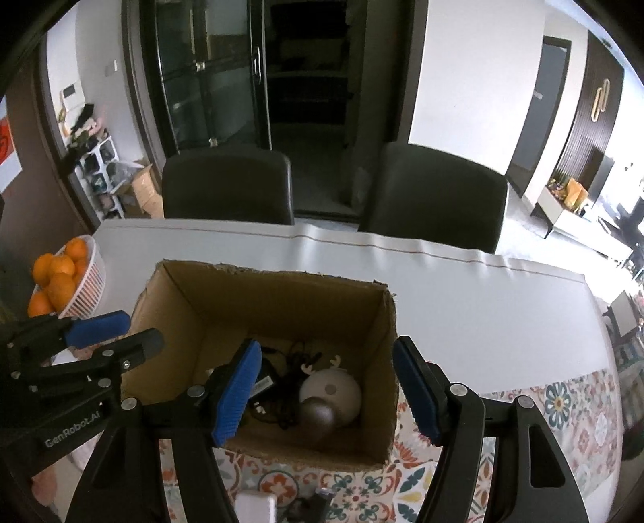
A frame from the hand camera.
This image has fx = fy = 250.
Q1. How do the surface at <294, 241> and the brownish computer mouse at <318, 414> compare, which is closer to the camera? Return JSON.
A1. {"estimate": "brownish computer mouse at <318, 414>"}

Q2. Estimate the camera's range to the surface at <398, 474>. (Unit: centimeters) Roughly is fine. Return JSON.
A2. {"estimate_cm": 22}

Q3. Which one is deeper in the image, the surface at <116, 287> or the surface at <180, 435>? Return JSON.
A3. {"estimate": "surface at <116, 287>"}

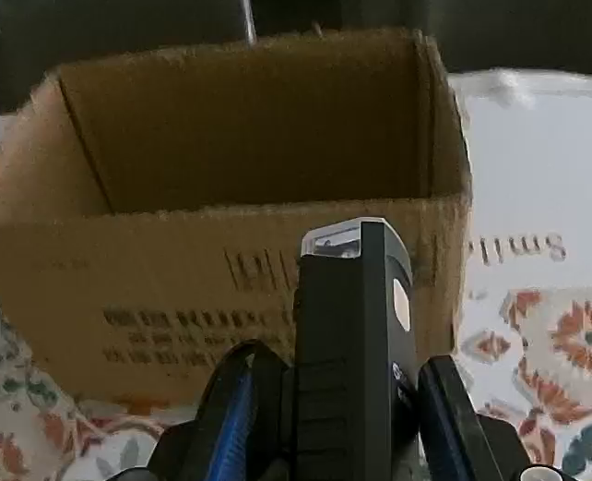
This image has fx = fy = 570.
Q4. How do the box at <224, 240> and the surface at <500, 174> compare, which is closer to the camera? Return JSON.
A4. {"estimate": "box at <224, 240>"}

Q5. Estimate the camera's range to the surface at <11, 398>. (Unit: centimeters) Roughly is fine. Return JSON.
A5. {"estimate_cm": 34}

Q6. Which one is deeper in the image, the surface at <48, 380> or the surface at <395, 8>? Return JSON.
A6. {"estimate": "surface at <395, 8>"}

